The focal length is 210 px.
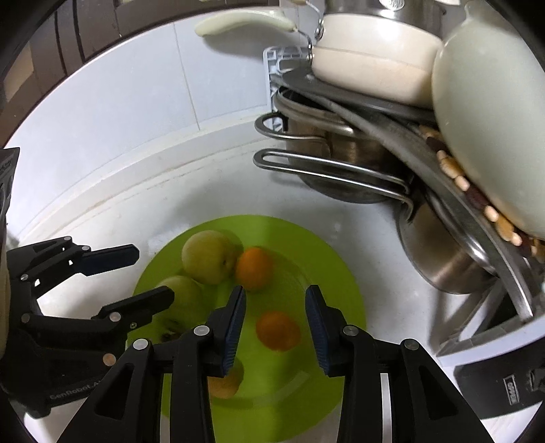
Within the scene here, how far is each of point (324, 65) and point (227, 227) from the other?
0.201 metres

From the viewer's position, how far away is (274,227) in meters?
0.214

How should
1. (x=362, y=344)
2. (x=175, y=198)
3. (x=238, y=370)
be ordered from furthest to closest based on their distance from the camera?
(x=175, y=198)
(x=238, y=370)
(x=362, y=344)

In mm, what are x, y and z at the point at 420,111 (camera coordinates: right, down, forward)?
(126, -106, 127)

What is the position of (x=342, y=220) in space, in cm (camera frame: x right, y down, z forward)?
(7.8, -1.5, 23.8)

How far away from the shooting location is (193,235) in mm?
177

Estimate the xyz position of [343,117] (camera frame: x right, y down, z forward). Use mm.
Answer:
(58, -100, 154)

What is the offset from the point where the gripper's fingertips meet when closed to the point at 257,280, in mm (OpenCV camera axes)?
(-17, 3, 46)

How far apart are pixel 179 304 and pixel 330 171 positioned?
180 millimetres

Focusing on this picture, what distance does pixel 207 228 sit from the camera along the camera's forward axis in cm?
21.7

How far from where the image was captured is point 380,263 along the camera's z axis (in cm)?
20.2

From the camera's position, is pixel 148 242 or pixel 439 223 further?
pixel 148 242

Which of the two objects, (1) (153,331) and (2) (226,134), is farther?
(2) (226,134)

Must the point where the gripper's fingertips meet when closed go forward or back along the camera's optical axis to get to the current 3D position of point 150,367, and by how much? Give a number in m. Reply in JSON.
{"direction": "back", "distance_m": 0.074}

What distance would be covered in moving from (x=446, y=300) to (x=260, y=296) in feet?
0.667

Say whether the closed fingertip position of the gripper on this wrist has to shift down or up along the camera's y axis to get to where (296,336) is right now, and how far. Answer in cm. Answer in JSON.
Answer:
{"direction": "down", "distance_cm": 3.9}

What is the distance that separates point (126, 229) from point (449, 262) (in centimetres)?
39.8

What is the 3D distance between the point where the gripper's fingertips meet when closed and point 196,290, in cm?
6.8

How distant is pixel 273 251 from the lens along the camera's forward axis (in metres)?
0.206

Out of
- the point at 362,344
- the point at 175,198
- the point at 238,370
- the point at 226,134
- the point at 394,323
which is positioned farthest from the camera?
the point at 226,134

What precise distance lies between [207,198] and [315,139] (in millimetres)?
163

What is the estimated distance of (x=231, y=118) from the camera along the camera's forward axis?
310 mm

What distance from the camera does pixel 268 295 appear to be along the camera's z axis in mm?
186

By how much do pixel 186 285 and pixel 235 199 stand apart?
0.477ft

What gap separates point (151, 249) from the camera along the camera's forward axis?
22.9 centimetres

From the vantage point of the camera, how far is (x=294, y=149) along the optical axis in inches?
8.82

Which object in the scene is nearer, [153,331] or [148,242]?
[153,331]
